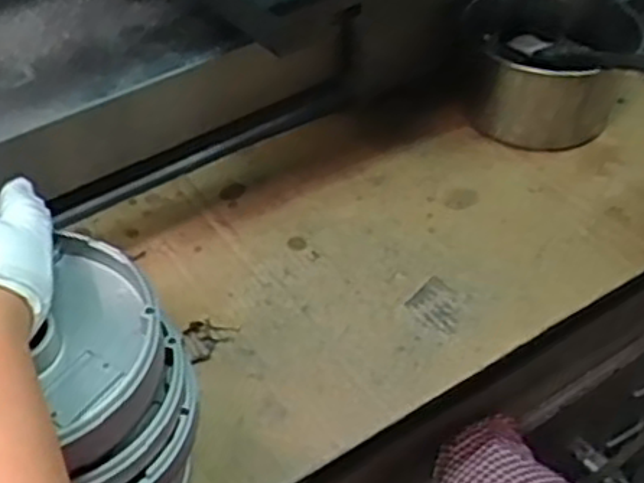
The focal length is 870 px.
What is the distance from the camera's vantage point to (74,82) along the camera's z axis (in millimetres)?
670

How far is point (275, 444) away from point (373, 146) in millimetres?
324

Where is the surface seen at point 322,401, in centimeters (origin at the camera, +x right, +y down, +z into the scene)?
(0.0, 10.8, 58.3)

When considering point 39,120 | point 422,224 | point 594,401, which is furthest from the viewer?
point 594,401

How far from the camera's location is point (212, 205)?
28.45 inches

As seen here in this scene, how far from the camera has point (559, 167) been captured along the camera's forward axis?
0.770m

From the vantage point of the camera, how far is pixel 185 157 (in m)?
0.752

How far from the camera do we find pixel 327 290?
65.6 cm

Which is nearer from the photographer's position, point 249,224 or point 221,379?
point 221,379

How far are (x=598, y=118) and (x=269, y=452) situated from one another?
43.6 cm

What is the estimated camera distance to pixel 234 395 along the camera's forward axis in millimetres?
582

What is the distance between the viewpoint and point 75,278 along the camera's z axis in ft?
1.540

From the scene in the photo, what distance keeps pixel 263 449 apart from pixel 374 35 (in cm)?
35.0

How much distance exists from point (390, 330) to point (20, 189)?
28.1 centimetres

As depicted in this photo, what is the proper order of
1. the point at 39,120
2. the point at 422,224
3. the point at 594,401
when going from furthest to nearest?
the point at 594,401
the point at 422,224
the point at 39,120

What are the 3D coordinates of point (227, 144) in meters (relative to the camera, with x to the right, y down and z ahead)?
(-0.083, -0.085, 0.768)

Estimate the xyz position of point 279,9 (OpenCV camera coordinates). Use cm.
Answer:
(-3.0, -16.1, 60.8)

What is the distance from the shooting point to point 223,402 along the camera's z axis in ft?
1.892

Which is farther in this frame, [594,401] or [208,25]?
[594,401]

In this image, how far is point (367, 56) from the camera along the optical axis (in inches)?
29.28

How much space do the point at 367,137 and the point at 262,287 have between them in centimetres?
20.8

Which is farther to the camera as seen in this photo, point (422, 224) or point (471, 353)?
point (422, 224)

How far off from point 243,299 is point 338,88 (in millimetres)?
238
